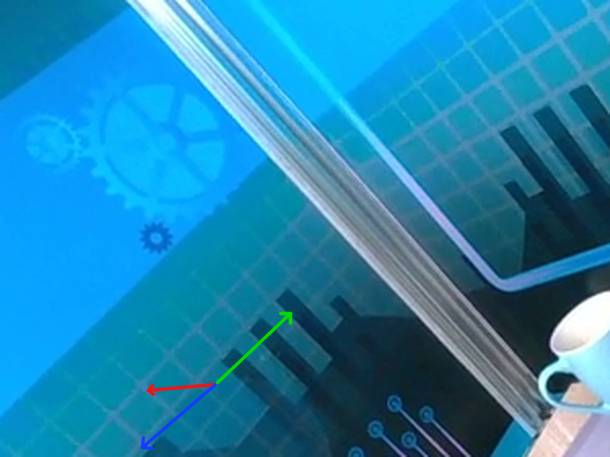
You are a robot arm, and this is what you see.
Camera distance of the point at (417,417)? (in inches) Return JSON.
{"estimate_in": 33.9}
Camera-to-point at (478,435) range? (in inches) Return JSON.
{"estimate_in": 35.1}
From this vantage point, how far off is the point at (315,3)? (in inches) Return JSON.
{"estimate_in": 29.6}
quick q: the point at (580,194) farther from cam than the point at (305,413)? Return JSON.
{"estimate": false}
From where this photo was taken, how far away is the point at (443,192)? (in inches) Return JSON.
{"estimate_in": 31.5}
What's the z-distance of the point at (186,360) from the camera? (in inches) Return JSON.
{"estimate_in": 30.4}
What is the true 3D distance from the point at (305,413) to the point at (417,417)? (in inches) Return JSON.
{"estimate_in": 5.4}
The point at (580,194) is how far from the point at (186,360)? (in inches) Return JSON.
{"estimate_in": 15.5}
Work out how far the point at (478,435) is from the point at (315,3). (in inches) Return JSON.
{"estimate_in": 19.5}
